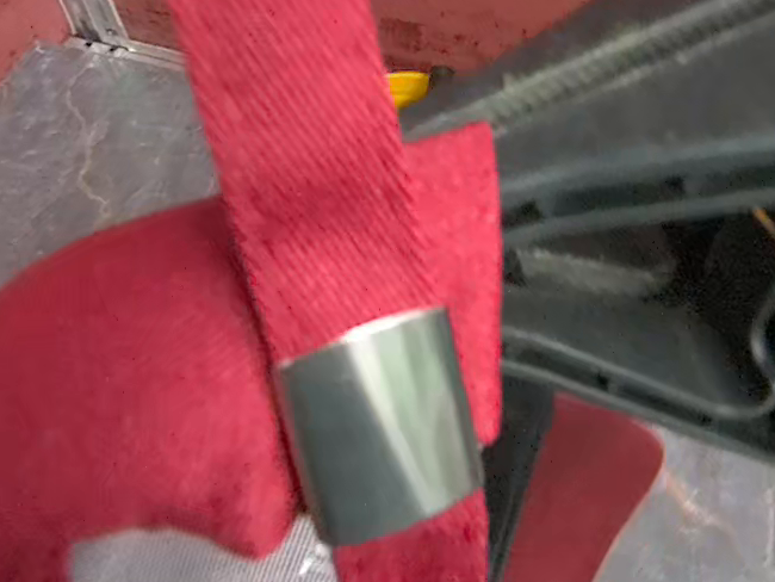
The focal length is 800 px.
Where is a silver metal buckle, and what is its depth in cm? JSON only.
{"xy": [377, 426], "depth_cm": 7.9}
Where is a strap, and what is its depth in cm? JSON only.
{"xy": [284, 73], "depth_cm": 7.5}
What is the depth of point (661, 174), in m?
0.083
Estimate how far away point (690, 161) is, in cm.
8.2
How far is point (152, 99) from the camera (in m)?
0.708
